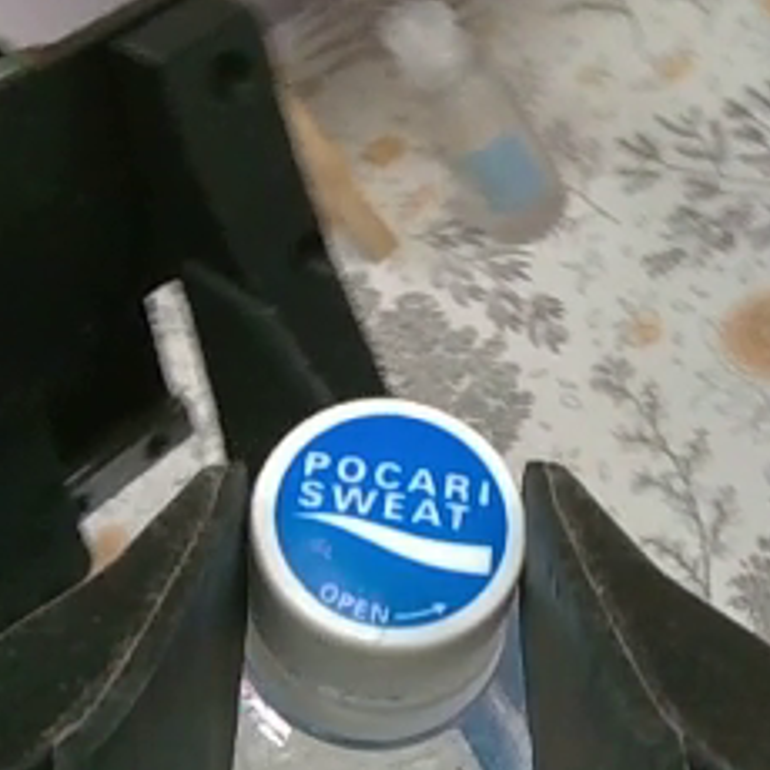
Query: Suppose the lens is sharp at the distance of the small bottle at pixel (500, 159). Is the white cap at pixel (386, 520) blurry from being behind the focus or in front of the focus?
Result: in front of the focus
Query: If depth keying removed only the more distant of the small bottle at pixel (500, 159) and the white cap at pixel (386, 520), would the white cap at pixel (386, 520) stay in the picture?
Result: yes
